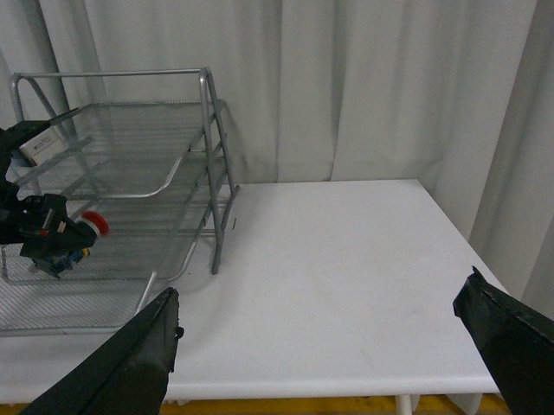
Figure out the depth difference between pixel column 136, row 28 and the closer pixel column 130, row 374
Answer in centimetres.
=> 49.6 cm.
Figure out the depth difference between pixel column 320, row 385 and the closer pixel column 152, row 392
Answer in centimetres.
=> 26.9 cm.
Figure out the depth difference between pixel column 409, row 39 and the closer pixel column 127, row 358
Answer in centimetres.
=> 50.7 cm.
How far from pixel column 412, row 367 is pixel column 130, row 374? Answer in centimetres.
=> 36.6 cm.
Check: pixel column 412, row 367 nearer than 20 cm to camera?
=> Nope.
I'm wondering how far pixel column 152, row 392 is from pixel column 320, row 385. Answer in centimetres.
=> 31.0 cm.
